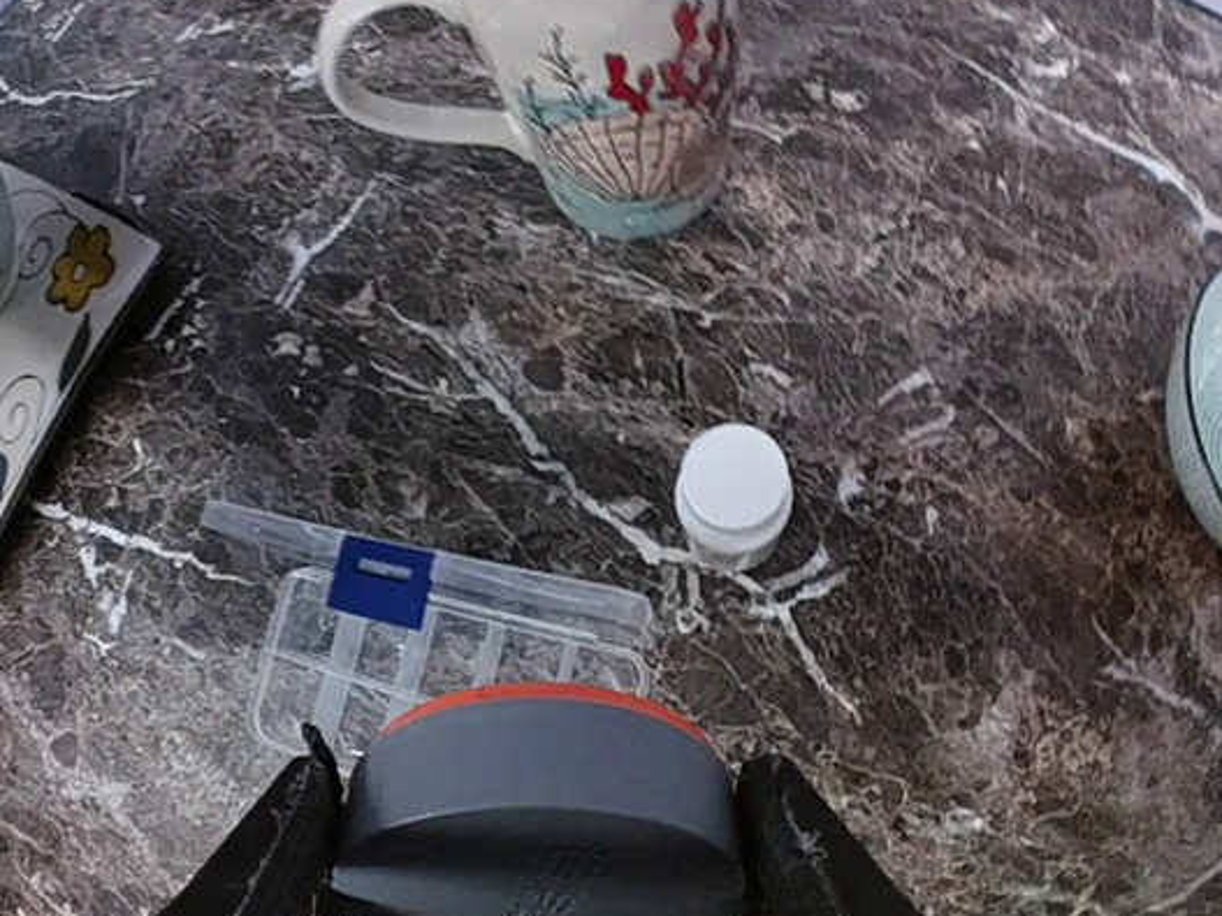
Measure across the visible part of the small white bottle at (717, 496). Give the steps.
Physical span: about 3.0 cm
Edges: (675, 496), (791, 496)
Span in the image = 791 - 675 = 116 px
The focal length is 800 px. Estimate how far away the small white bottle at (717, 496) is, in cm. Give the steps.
Depth = focal length * physical span / span in the image = 800 * 3.0 / 116 = 20.7 cm
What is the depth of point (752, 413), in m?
0.27
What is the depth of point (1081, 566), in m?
0.22
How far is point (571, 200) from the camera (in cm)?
28.7
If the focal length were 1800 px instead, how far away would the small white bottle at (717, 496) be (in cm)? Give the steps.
Depth = focal length * physical span / span in the image = 1800 * 3.0 / 116 = 46.6 cm
